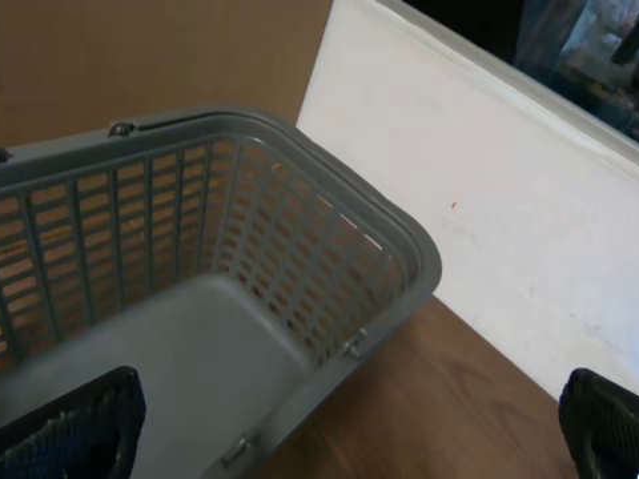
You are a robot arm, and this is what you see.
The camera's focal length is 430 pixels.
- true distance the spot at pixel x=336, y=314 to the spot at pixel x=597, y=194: 0.366 m
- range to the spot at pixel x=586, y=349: 0.614 m
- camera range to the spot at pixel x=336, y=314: 0.490 m
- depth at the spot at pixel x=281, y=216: 0.498 m
